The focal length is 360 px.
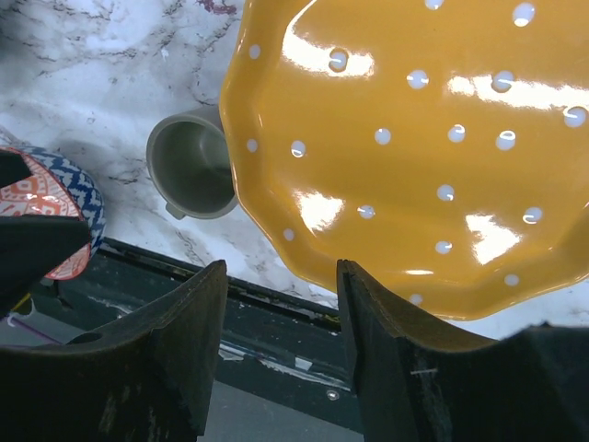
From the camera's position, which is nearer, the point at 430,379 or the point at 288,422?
the point at 430,379

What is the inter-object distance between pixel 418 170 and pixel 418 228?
31mm

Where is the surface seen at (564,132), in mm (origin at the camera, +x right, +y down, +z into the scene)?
(117, -40, 155)

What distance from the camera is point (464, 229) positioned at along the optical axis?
18.4cm

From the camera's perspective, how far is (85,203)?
269mm

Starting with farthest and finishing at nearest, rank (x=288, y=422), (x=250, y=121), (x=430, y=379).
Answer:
(x=288, y=422) → (x=250, y=121) → (x=430, y=379)

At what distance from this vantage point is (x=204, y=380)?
0.11 m

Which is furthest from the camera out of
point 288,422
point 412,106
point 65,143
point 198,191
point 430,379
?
point 288,422

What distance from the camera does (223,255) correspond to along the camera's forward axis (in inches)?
12.35

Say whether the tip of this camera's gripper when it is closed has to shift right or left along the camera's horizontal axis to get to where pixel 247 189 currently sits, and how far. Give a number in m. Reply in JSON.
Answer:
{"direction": "left", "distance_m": 0.022}

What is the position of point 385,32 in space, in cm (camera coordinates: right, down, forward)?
(4.0, -8.6, 16.2)

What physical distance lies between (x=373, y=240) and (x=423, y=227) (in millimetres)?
28

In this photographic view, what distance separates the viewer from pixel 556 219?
0.554 feet

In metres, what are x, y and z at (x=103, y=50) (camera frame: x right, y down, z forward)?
(-0.140, -0.125, 0.257)

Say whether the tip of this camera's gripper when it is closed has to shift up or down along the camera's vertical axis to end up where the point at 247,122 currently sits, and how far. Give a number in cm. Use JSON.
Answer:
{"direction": "up", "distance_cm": 7.3}

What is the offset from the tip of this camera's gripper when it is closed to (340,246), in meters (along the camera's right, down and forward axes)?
(0.030, -0.007, 0.058)

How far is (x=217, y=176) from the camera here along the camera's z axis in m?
0.26

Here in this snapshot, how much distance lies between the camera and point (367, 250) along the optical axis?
20.3 cm

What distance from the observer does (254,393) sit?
38.9cm

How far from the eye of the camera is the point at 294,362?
35.1 cm

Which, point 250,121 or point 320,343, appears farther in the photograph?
point 320,343

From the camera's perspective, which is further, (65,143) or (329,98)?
(65,143)

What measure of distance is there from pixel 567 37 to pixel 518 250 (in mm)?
95

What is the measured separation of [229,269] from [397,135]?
0.20 m

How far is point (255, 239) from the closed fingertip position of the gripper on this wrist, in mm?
149

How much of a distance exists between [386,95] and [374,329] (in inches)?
4.90

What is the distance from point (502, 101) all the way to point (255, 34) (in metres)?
0.12
